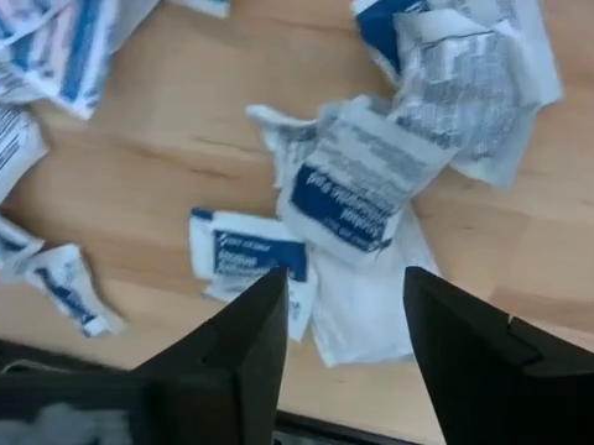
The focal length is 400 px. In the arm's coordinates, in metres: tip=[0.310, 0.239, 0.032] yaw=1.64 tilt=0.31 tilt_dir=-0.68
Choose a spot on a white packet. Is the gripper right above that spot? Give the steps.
White packet: pixel (243, 245)
Spot straight below the gripper: (366, 243)
Offset right in the picture ≈ -0.045 m
Offset up in the picture ≈ -0.015 m
Picture right, in the arm's axes = (cos(yaw), sin(yaw)) = (cos(1.64), sin(1.64)) = (-0.069, 0.998)
Picture up, in the arm's axes = (-sin(yaw), cos(yaw)) = (-0.998, -0.069)
Move = offset right × picture right + offset up × picture up = -0.045 × (-0.069, 0.998) + (-0.015) × (-0.998, -0.069) = (0.018, -0.044) m
Goal = tip + move = (0.310, 0.239) + (0.018, -0.044) = (0.328, 0.195) m
Length of the move = √(0.018² + (-0.044)²) = 0.048 m
Lined up (within 0.02 m)? 0.048 ≥ 0.02, so no
